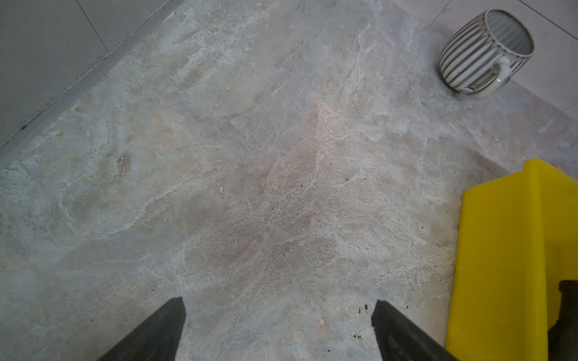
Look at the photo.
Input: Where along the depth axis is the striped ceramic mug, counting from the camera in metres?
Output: 0.281 m, roughly.
